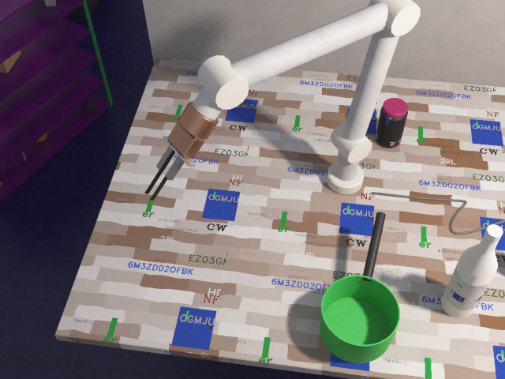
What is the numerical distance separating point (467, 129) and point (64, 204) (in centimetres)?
166.5

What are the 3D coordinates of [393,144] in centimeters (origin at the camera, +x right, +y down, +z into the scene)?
(39.6, -12.5, 174.7)

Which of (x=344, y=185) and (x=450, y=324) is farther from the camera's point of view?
(x=344, y=185)

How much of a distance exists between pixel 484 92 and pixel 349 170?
0.592m

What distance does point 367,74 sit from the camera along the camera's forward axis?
54.70 inches

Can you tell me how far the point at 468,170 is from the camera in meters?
1.707

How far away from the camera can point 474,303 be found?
4.532 ft

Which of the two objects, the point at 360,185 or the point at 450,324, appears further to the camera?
the point at 360,185

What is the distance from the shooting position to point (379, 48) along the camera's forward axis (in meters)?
1.333

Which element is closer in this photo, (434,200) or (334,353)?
(334,353)

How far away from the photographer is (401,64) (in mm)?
1900

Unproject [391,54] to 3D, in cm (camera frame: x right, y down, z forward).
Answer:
(30.2, -29.4, 134.9)

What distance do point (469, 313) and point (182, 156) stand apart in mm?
745

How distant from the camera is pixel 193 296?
58.23 inches

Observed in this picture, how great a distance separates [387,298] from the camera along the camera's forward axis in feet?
4.588

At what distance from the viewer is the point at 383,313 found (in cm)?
144.0

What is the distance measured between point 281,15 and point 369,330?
0.944m
